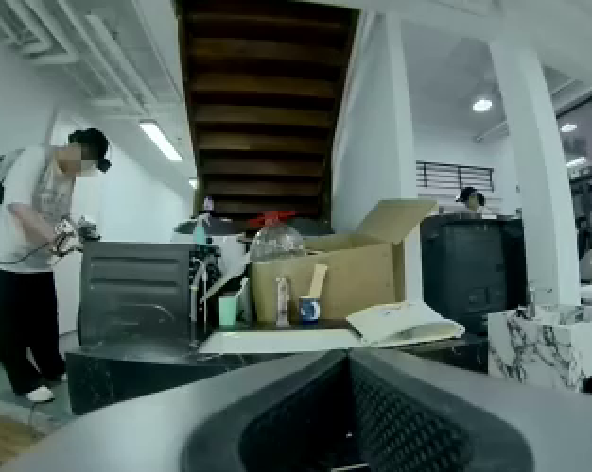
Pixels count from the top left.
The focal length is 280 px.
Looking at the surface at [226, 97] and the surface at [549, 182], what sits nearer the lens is the surface at [549, 182].
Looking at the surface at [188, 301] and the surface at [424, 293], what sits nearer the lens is the surface at [188, 301].
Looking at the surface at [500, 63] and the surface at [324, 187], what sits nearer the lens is the surface at [500, 63].
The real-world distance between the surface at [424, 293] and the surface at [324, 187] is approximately 5.6 ft.
